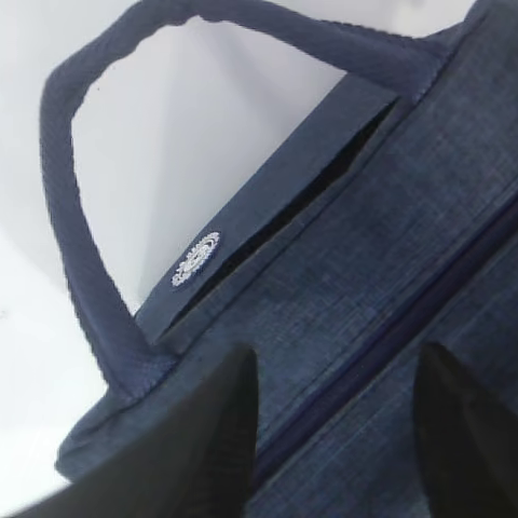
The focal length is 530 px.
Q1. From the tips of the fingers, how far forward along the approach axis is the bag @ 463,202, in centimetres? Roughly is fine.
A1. 6

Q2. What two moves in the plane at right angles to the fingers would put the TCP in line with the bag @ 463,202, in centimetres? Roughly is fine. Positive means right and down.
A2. (4, -3)

